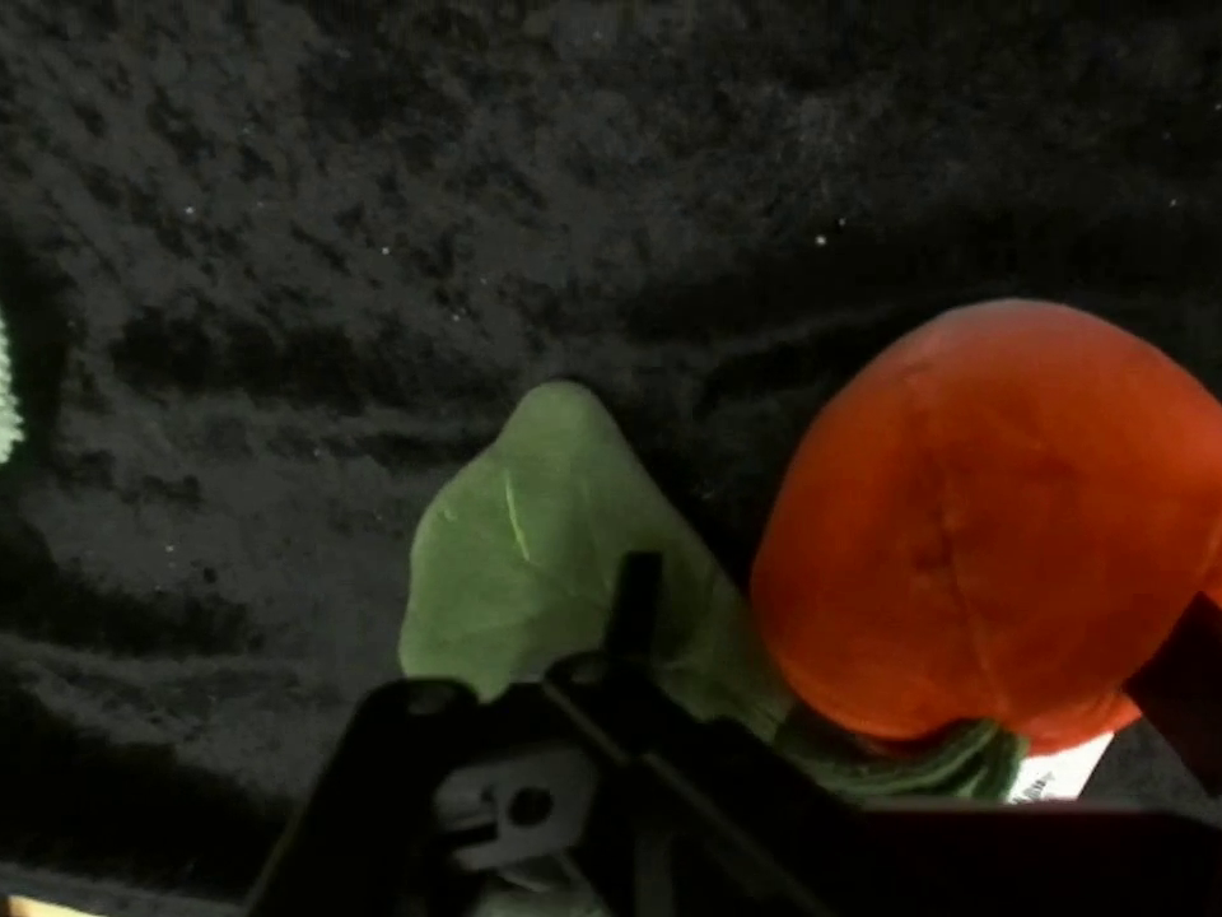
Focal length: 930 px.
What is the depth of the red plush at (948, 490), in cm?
13.5
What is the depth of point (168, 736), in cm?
21.9
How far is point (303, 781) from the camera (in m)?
0.221
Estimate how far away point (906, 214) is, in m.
0.172
